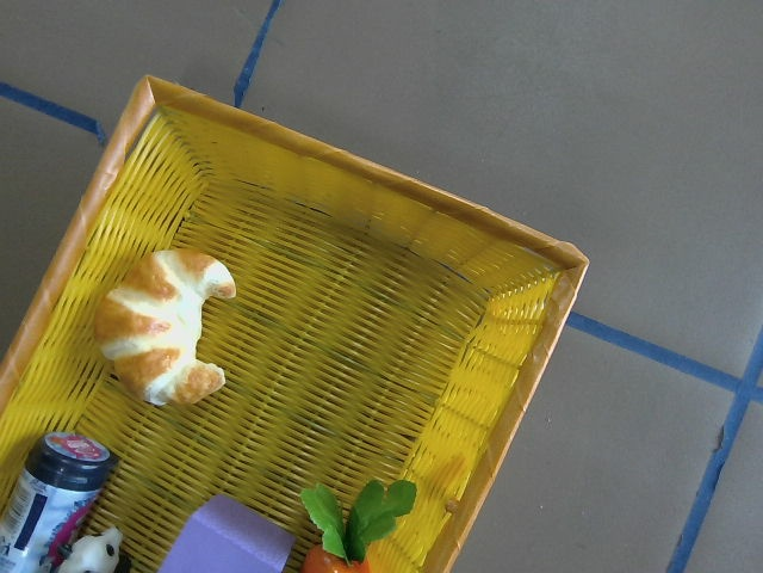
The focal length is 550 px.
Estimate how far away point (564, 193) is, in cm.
38.1
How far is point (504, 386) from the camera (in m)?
0.321
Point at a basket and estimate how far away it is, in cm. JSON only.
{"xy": [383, 343], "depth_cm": 37.2}
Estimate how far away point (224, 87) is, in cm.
39.8
